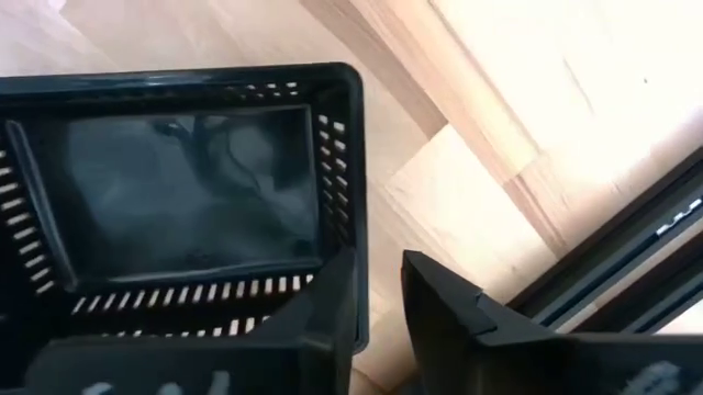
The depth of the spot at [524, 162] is 195 mm.
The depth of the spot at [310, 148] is 174 mm.
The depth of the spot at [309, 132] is 171 mm.
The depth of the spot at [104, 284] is 185 mm.
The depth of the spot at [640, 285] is 227 mm.
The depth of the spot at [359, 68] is 167 mm.
